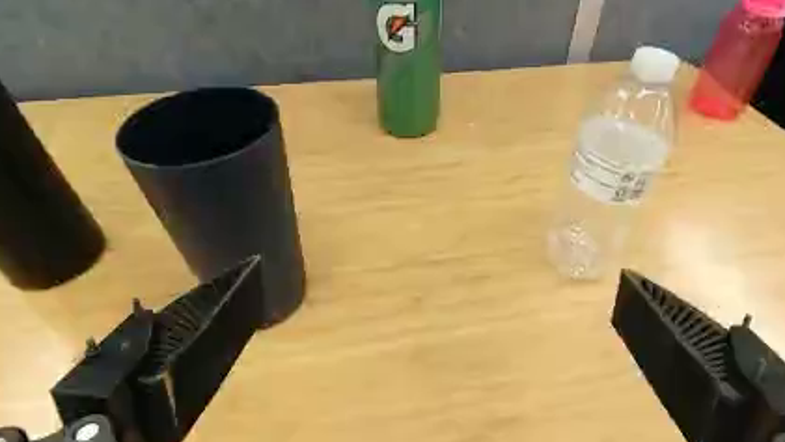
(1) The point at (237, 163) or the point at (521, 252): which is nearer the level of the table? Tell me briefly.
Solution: The point at (521, 252) is lower.
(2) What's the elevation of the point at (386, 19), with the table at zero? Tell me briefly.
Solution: It's 14.6 cm up.
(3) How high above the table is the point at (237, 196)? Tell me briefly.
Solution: Its height is 14.0 cm.
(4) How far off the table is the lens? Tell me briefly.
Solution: It's 31.6 cm up.
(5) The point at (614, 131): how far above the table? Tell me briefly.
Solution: It's 14.7 cm up.
